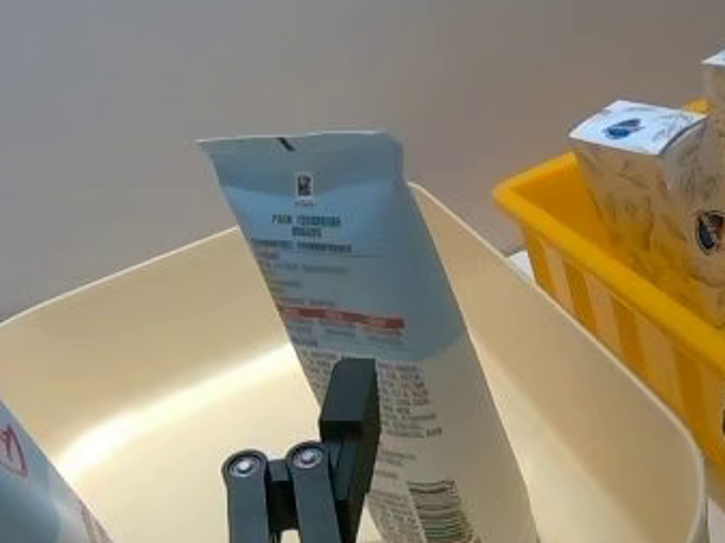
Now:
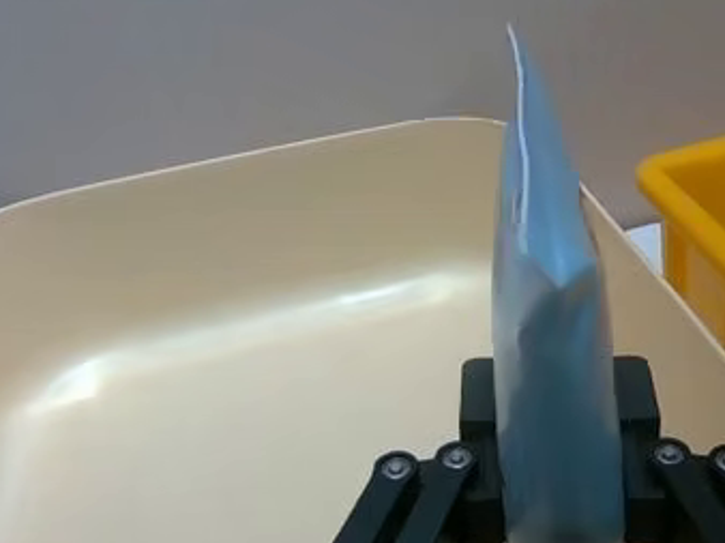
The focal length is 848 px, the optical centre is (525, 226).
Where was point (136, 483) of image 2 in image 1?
[149, 501]
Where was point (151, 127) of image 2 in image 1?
[122, 235]
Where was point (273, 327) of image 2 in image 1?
[243, 376]
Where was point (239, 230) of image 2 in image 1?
[203, 303]
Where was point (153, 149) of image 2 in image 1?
[126, 251]
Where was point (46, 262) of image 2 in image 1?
[55, 354]
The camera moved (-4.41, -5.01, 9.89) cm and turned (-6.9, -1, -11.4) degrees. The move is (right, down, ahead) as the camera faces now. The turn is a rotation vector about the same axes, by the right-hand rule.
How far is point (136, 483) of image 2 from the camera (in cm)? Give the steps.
In image 1: (149, 501)
Lens distortion: small
Without the rotation = (149, 501) rotated by (6.9, 1, 11.4) degrees = (140, 316)
Parallax in y = 316 − 483 = -167 px
Pixels from centre = 316 − 226 = 90 px
Depth = (focal length × move down − pixels from centre × move ahead) / parallax = (848 × (-5.01) − 90 × 9.89) / (-167) = (-4248.48 − 890.1) / (-167) = -5138.58 / (-167) = 30.8 cm
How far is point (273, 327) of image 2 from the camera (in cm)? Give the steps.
In image 1: (243, 376)
Lens distortion: small
Without the rotation = (243, 376) rotated by (6.9, 1, 11.4) degrees = (248, 216)
Parallax in y = 216 − 327 = -111 px
Pixels from centre = 216 − 226 = -10 px
Depth = (focal length × move down − pixels from centre × move ahead) / parallax = (848 × (-5.01) − (-10) × 9.89) / (-111) = (-4248.48 − (-98.9)) / (-111) = -4149.58 / (-111) = 37.4 cm
